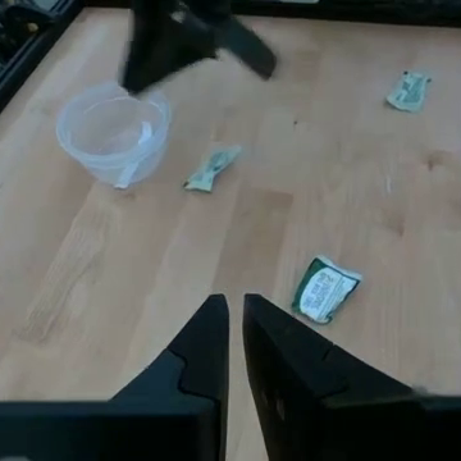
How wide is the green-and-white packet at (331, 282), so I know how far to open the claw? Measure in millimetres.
About 32 mm across.
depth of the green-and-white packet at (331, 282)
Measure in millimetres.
I'd say 317 mm.
